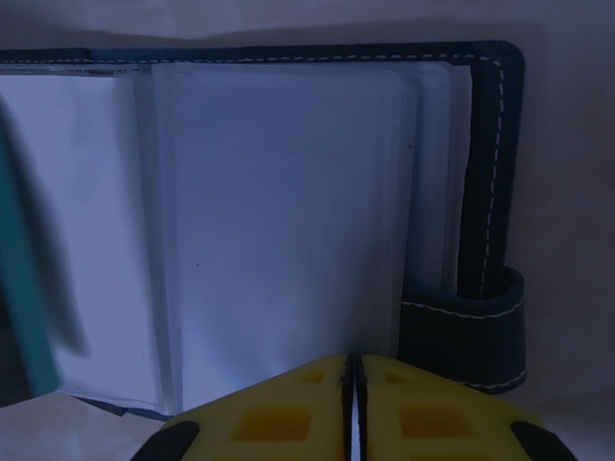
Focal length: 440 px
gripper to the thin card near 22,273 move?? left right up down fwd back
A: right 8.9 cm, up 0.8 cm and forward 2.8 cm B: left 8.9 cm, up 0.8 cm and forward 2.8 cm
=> B
